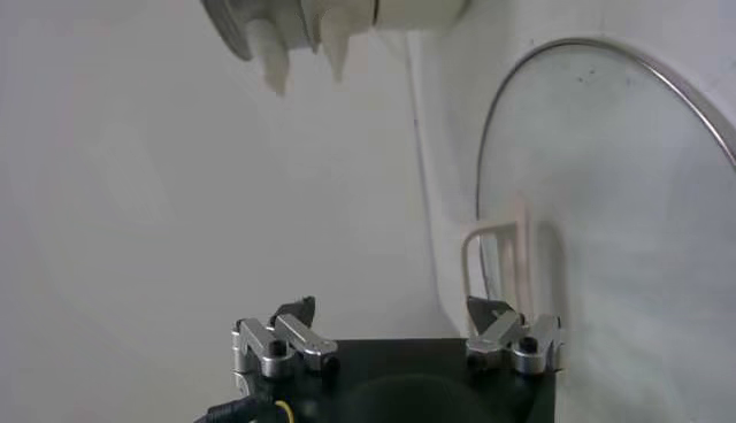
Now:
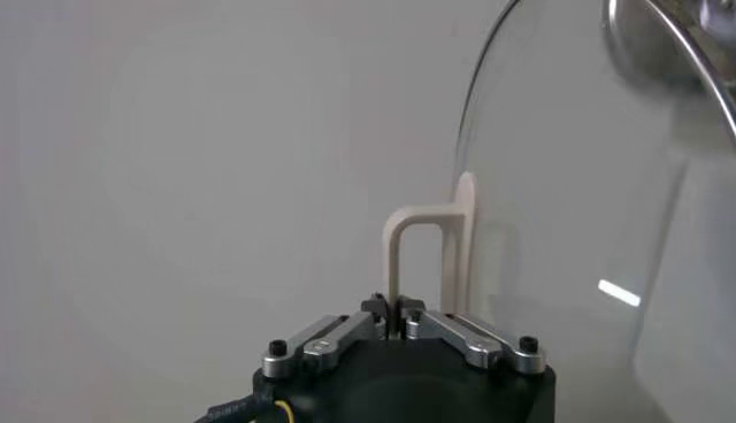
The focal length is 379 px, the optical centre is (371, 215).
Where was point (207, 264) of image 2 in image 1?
[44, 316]
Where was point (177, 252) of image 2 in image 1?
[10, 311]
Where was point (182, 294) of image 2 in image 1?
[21, 353]
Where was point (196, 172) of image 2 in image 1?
[19, 231]
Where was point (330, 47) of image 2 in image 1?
[122, 104]
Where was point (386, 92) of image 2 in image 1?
[176, 130]
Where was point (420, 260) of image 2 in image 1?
[240, 263]
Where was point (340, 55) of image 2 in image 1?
[132, 108]
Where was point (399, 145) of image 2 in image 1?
[197, 170]
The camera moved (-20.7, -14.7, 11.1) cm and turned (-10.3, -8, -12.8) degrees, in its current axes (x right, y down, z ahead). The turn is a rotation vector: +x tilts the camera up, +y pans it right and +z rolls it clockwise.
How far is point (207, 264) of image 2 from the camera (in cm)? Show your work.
In image 1: (44, 316)
Lens distortion: small
With the camera's turn undone = (44, 316) rotated by (10.3, 8, 12.8) degrees = (125, 179)
Parallax in y = 179 - 264 = -85 px
Pixels from centre = 179 - 215 = -36 px
Depth = (focal length * move down - pixels from centre * move ahead) / parallax = (379 * (-14.7) - (-36) * 11.1) / (-85) = (-5571.3 - (-399.6)) / (-85) = -5171.7 / (-85) = 60.8 cm
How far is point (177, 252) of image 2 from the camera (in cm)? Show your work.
In image 1: (10, 311)
Lens distortion: small
With the camera's turn undone = (10, 311) rotated by (10.3, 8, 12.8) degrees = (99, 168)
Parallax in y = 168 - 252 = -84 px
Pixels from centre = 168 - 215 = -47 px
Depth = (focal length * move down - pixels from centre * move ahead) / parallax = (379 * (-14.7) - (-47) * 11.1) / (-84) = (-5571.3 - (-521.7)) / (-84) = -5049.6 / (-84) = 60.1 cm
